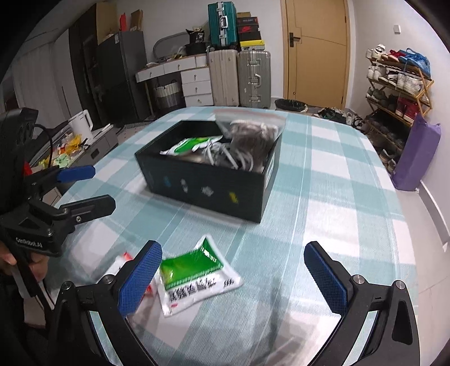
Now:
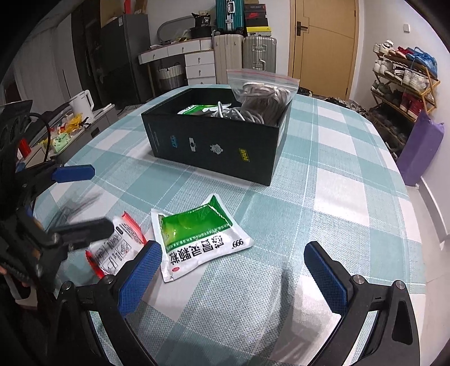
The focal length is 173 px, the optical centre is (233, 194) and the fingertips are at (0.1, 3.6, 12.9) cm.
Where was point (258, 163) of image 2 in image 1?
[247, 205]
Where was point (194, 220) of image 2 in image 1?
[188, 263]
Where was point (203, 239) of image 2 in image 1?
[197, 279]
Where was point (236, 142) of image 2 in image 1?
[225, 185]
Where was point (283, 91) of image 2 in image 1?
[271, 127]
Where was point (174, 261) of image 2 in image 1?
[172, 299]
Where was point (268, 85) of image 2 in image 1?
[255, 123]
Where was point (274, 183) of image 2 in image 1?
[264, 221]
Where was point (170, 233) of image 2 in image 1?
[167, 274]
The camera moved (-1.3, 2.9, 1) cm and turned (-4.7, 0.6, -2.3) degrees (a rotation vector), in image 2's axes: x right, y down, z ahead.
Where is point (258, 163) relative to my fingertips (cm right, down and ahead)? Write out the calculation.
Same point in image 1: (247, 205)
Lens distortion: small
Corrected for the turn = (247, 205) rotated by (4.7, -0.6, 2.3) degrees = (245, 191)
Parallax in y = 191 − 163 = 28 px
Pixels from centre = 191 − 194 = -3 px
Depth = (focal length × move down − pixels from centre × move ahead) ÷ parallax = (173 × 2.9 − (-3) × 1) ÷ 28 = (501.7 − (-3)) ÷ 28 = 504.7 ÷ 28 = 18.0 cm
Right of the camera = (x − centre x) × depth ÷ focal length = (258 − 233) × 18.0 ÷ 173 = 2.6 cm
Down from the camera = (y − centre y) × depth ÷ focal length = (163 − 194) × 18.0 ÷ 173 = -3.2 cm
Offset = (right, down, depth) − fingertips = (2.6, -3.2, 18.0) − (0.1, 3.6, 12.9) = (2.5, -6.8, 5.1) cm
Between the fingers? no
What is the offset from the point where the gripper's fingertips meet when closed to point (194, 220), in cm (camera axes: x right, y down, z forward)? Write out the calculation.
Same point in image 1: (188, 263)
Lens distortion: too large to triangulate
Depth by eye ≈ 14.8 cm
Right of the camera = (x − centre x) × depth ÷ focal length = (194 − 233) × 14.8 ÷ 173 = -3.3 cm
Down from the camera = (y − centre y) × depth ÷ focal length = (220 − 194) × 14.8 ÷ 173 = 2.2 cm
Offset = (right, down, depth) − fingertips = (-3.3, 2.2, 14.8) − (0.1, 3.6, 12.9) = (-3.4, -1.4, 1.9) cm
Between the fingers? no
